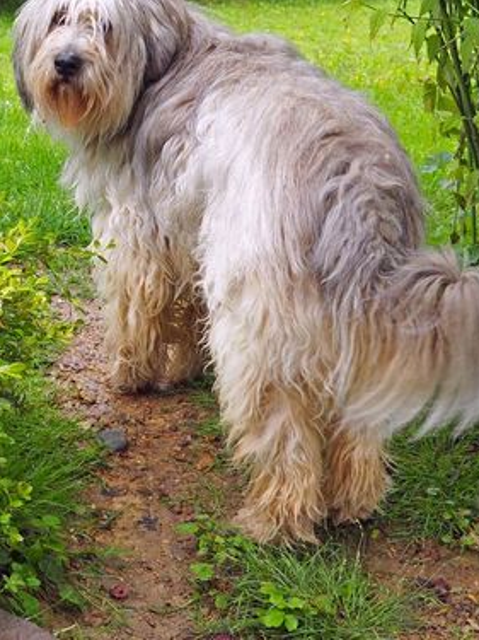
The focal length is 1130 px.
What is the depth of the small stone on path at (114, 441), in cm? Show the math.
Edges: (97, 439), (128, 439)
Physical size ≈ 11.2 cm
Apparent size = 128 − 97 = 31 px
Depth = focal length × physical size / apparent size = 1130 × 11.2 / 31 = 408.3 cm
